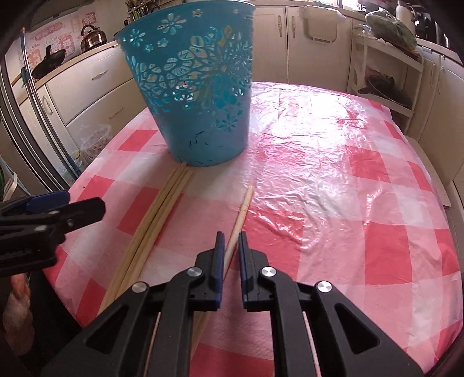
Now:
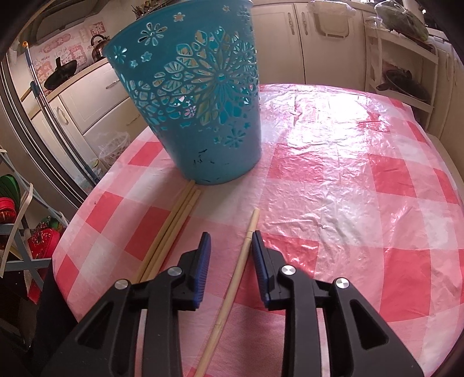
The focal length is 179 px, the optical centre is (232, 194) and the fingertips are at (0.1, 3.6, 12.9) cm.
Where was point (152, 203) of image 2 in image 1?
[144, 184]
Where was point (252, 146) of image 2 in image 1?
[242, 132]
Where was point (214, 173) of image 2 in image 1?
[206, 155]
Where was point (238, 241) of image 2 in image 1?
[231, 214]
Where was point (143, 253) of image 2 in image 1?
[135, 228]
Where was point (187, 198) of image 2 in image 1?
[179, 178]
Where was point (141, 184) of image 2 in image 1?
[132, 168]
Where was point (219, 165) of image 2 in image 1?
[212, 147]
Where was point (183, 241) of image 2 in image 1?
[177, 216]
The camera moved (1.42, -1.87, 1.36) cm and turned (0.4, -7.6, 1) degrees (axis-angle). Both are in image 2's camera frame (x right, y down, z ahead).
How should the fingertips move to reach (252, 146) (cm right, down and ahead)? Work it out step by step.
Match in image 1: (242, 132)
Lens distortion: too large to triangulate
Estimated depth ≈ 16.4 cm
Right of the camera ≈ 1.9 cm
Down from the camera ≈ -4.6 cm
From the fingertips = (right, down, depth) − fingertips = (1.9, -4.6, 16.4) − (0.1, 3.6, 12.9) = (1.8, -8.2, 3.5) cm
Is that point where the fingertips would close? no
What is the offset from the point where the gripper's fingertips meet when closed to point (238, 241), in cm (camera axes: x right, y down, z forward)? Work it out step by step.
Match in image 1: (231, 214)
Lens distortion: small
Corrected for the turn = (231, 214) rotated by (-0.4, 7.6, -1) degrees = (255, 215)
Disparity in y = 215 − 241 = -26 px
Pixels from centre = 215 − 194 = 21 px
Depth = (focal length × move down − pixels from centre × move ahead) ÷ disparity = (179 × (-1.87) − 21 × 1.36) ÷ (-26) = (-334.73 − 28.56) ÷ (-26) = -363.29 ÷ (-26) = 14.0 cm
Right of the camera = (x − centre x) × depth ÷ focal length = (238 − 232) × 14.0 ÷ 179 = 0.5 cm
Down from the camera = (y − centre y) × depth ÷ focal length = (241 − 194) × 14.0 ÷ 179 = 3.7 cm
From the fingertips = (right, down, depth) − fingertips = (0.5, 3.7, 14.0) − (0.1, 3.6, 12.9) = (0.4, 0.1, 1.1) cm
Is that point where the fingertips would close? maybe
